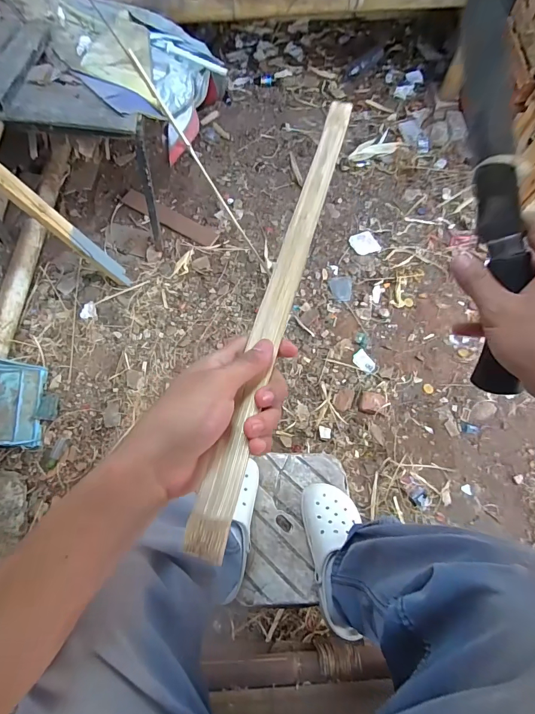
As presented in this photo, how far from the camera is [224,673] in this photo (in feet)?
2.351

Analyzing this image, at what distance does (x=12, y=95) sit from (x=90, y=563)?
54.81 inches

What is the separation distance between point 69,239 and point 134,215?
453 millimetres

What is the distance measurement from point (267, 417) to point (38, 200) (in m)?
1.230

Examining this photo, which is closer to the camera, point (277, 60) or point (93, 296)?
point (93, 296)

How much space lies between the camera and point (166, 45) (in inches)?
52.07

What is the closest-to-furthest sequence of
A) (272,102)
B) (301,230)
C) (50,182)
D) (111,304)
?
(301,230), (111,304), (50,182), (272,102)

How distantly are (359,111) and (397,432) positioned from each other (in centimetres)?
164.5

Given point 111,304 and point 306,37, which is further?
point 306,37

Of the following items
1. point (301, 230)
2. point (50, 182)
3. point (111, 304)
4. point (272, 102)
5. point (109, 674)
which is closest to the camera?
point (109, 674)

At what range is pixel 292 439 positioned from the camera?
47.77 inches

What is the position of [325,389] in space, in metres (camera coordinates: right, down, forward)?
(0.203, 0.123, 1.303)

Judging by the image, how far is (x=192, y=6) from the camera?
1.519 meters

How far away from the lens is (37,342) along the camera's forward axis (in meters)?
1.287

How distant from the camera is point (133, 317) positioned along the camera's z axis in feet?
4.478

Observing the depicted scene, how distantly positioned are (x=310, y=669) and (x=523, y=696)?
670 mm

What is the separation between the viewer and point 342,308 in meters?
1.459

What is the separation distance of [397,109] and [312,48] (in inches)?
23.94

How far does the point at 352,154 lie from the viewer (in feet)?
6.077

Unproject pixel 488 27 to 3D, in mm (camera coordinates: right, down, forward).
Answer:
(941, -1402, 1743)

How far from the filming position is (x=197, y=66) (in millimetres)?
1290

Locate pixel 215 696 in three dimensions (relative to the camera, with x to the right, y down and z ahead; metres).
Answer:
(-0.107, 0.702, 0.693)

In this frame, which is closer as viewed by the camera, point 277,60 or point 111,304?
point 111,304
